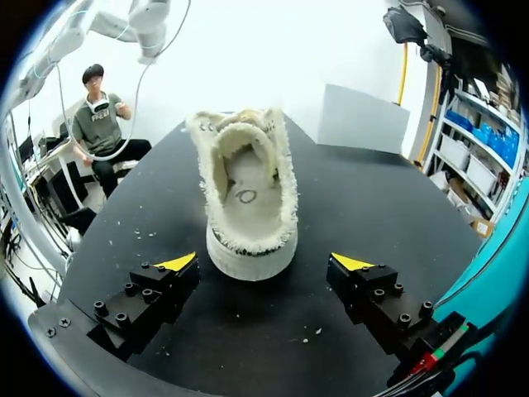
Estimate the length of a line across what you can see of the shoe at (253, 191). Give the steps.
Actual span ≈ 6.7 cm
Opposite edges: (206, 200), (295, 184)
Span in pixels = sqrt((295 - 206)^2 + (200 - 184)^2) = 90 px
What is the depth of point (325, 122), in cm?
34.3
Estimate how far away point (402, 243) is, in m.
0.150
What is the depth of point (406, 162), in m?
0.356
